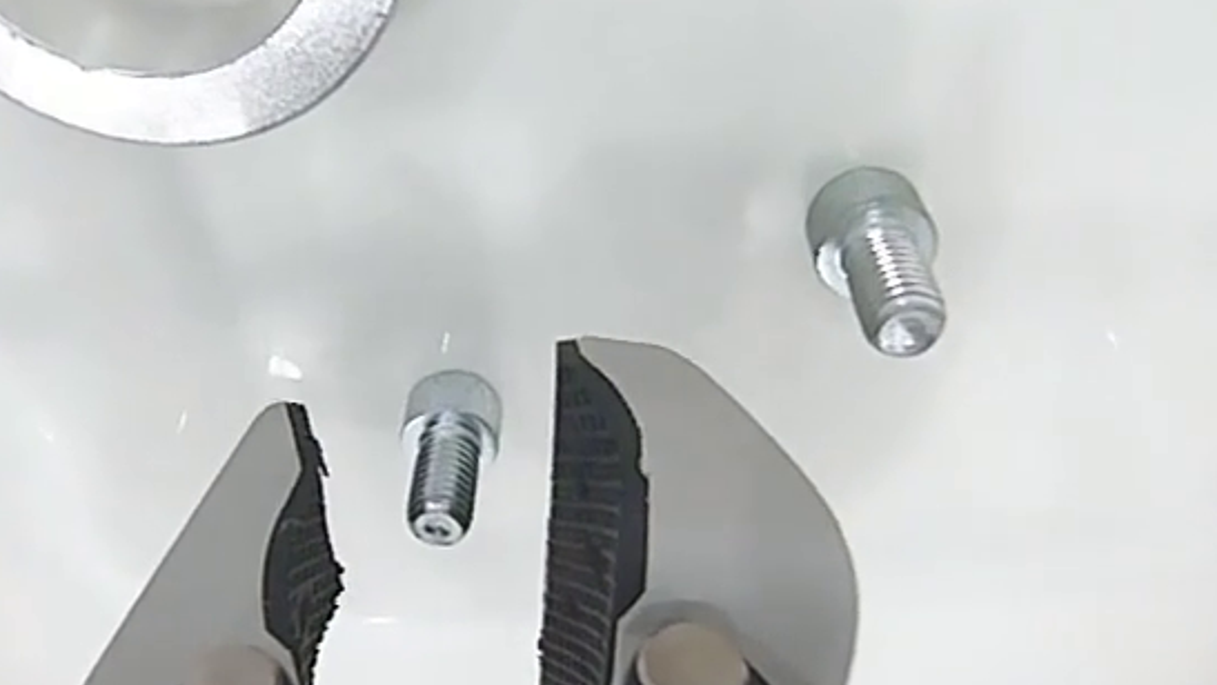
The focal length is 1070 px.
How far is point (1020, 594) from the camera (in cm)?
15.4
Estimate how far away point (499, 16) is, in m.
0.10
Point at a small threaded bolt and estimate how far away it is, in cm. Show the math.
Position in the image: (873, 239)
Edge pixels: (838, 292), (935, 228)
Size in pixels = sqrt((935 - 838)**2 + (292 - 228)**2) = 116 px
Real size ~ 1.2 cm
Distance = focal length * real size / size in pixels = 1070 * 1.2 / 116 = 11.1 cm
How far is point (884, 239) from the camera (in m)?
0.10
